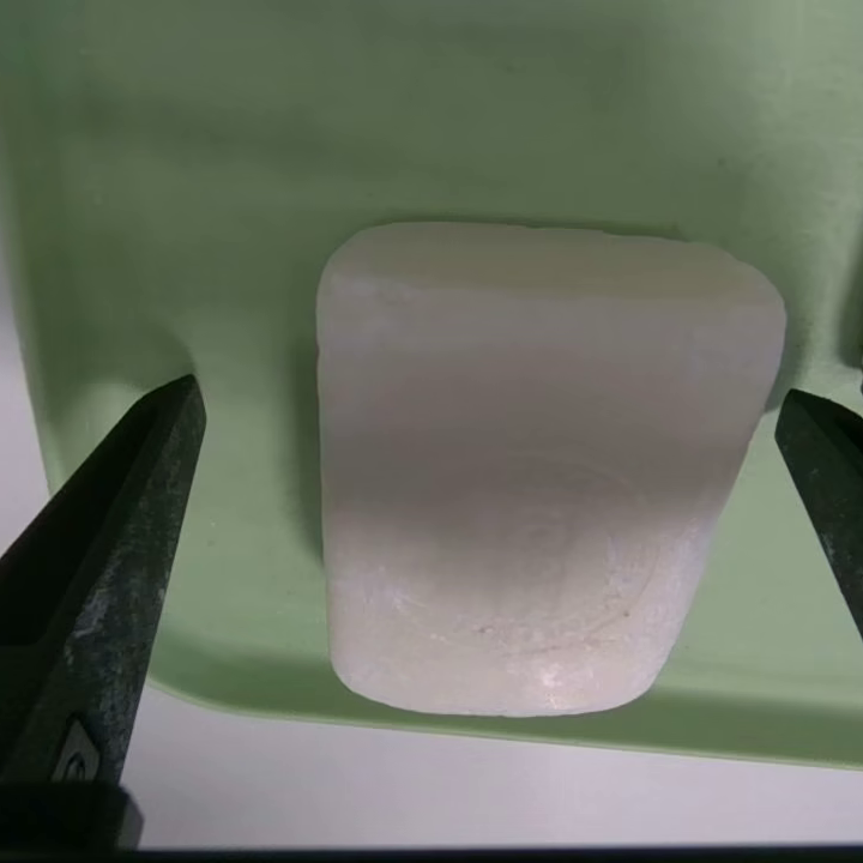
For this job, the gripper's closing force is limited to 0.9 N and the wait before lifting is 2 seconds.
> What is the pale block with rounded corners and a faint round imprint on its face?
It appears to be a bar of soap.
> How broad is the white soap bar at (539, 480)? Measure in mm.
58 millimeters.
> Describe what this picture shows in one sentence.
A whitish bar of soap lies on a green tray between the two dark jaws of a gripper.
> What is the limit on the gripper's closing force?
The closing force is limited to 0.9 N.
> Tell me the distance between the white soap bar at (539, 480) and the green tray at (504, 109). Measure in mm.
50 millimeters.
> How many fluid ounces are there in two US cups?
There are 16 US fluid ounces in two US cups.
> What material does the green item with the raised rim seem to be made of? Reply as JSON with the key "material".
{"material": "plastic"}
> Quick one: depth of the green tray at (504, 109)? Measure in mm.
103 millimeters.
